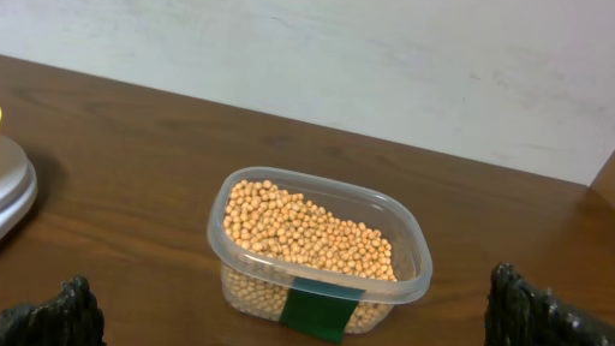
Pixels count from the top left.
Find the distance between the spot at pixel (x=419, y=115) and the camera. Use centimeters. Approx. 62.9 centimeters.
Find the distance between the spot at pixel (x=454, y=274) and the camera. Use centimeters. Approx. 39.1 centimeters.
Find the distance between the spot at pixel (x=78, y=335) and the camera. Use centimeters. Approx. 8.8 centimeters.
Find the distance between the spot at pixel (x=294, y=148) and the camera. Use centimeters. Approx. 53.5 centimeters.
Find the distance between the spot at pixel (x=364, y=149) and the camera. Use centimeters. Approx. 58.8 centimeters.
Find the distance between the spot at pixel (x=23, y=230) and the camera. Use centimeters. Approx. 29.6 centimeters.
